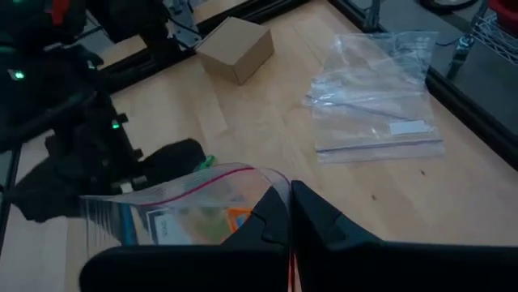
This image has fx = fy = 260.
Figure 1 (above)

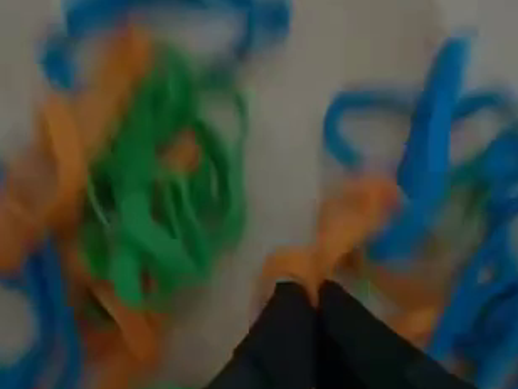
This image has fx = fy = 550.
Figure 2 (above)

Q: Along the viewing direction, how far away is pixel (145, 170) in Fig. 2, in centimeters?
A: 14.9 cm
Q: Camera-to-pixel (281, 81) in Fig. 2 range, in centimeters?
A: 17.6 cm
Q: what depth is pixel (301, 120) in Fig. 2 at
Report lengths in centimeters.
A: 17.2 cm
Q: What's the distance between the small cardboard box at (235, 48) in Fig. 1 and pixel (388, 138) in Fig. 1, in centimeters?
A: 29.4 cm
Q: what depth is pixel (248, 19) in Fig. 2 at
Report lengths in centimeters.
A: 18.2 cm
